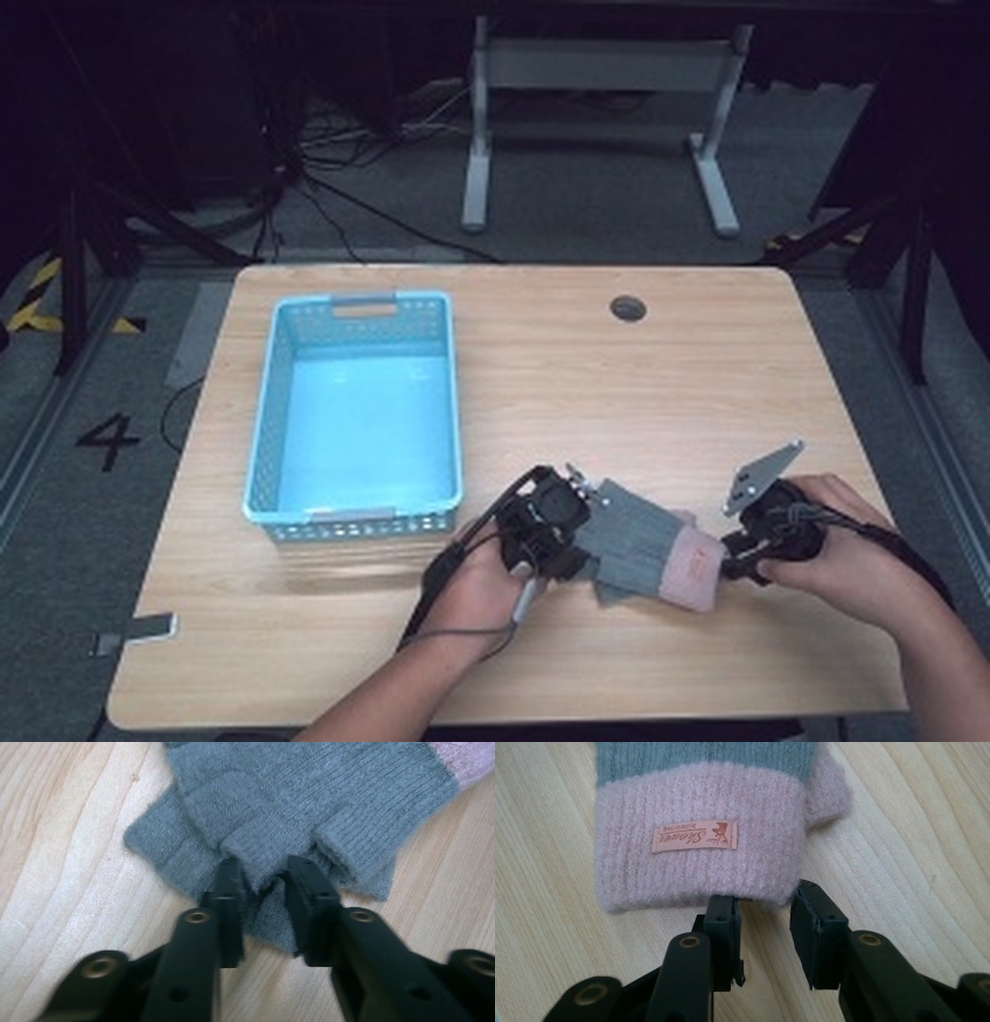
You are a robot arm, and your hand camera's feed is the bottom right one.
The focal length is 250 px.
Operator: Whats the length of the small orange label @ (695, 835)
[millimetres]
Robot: 35 millimetres
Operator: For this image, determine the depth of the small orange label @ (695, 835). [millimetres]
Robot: 103 millimetres
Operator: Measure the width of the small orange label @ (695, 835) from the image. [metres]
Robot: 0.011 metres
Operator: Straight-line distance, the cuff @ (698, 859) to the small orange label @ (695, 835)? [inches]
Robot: 0.4 inches
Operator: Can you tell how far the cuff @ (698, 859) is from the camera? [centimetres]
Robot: 10.3 centimetres
